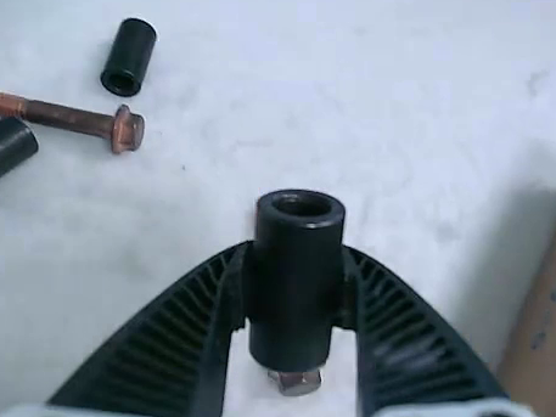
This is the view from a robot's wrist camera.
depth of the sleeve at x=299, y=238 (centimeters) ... 11.4
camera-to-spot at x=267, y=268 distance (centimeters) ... 12.0
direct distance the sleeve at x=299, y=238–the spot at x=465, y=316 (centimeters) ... 15.1
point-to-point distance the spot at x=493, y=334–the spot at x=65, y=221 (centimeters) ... 18.3
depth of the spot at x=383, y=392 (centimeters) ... 8.6
